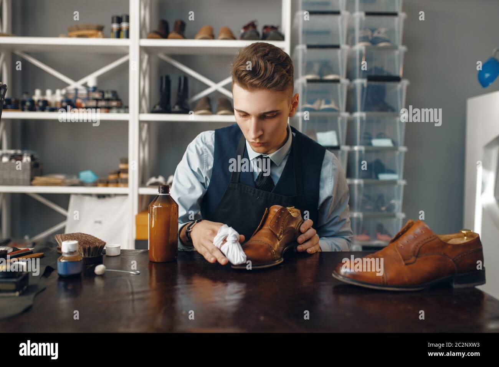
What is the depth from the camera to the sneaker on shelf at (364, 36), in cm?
283.2
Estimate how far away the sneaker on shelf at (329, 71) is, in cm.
285.0
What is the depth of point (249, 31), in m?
2.806
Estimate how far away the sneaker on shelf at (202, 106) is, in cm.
285.0
